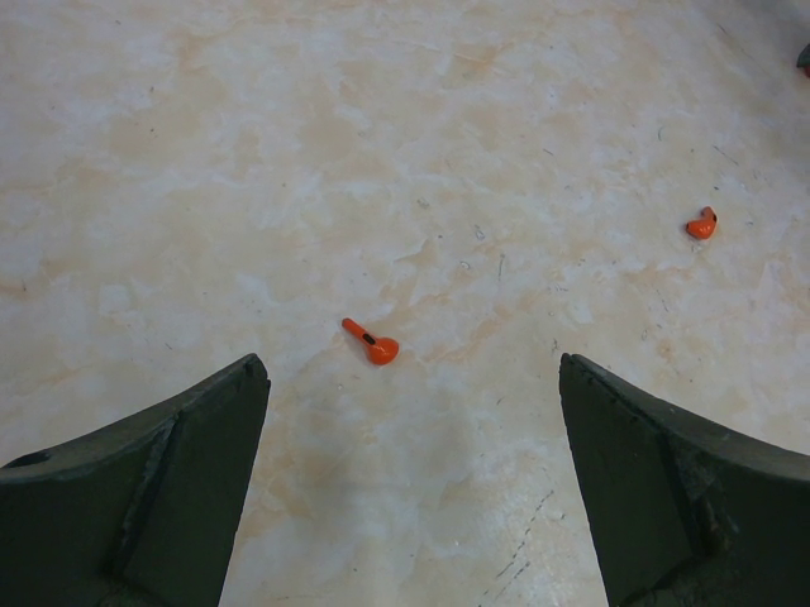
Is the tiny red stemmed plastic earbud at (370, 345) to the gripper's left or to its right? Left.
How much approach distance remains between the fingertips and the tiny red stemmed plastic earbud at (370, 345), in inches? ~2.4 inches.
